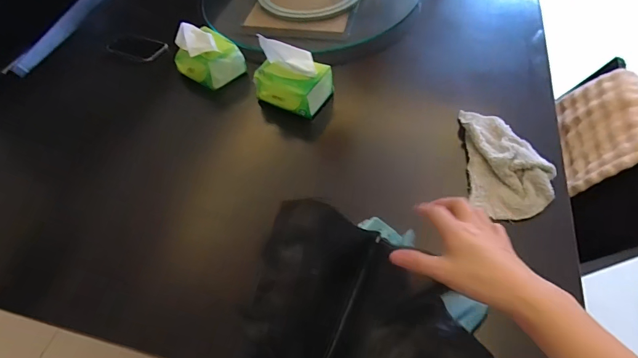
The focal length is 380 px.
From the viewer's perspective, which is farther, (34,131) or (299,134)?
(34,131)

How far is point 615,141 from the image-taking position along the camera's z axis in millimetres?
700

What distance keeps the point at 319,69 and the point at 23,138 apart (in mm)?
967

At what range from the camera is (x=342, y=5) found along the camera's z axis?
1038 millimetres

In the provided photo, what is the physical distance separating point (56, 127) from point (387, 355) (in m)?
1.321

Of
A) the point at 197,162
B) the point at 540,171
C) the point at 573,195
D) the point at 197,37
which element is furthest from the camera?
the point at 197,162

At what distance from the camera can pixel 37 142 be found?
1.185 metres

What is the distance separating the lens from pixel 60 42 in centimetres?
109.8

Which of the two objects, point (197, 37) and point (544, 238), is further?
point (197, 37)

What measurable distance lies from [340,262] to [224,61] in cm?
56.7

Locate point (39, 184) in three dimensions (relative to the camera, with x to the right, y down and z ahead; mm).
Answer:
(-872, 16, 1177)

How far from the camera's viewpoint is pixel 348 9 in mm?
1026

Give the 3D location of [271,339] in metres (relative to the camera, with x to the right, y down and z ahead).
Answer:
(-0.051, 0.171, 0.400)

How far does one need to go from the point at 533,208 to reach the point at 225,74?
659 millimetres

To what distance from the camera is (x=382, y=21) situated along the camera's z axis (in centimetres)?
97.1

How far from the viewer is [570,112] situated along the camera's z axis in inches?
32.66

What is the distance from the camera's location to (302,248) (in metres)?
0.408

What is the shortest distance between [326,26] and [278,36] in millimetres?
132

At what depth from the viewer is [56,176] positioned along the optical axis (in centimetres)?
126.7

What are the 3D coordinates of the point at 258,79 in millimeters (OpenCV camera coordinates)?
(-121, -202, 764)

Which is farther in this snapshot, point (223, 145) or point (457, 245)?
point (223, 145)

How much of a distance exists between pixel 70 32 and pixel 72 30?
1.1cm

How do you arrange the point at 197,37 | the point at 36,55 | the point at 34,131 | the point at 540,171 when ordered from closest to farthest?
the point at 540,171, the point at 197,37, the point at 36,55, the point at 34,131
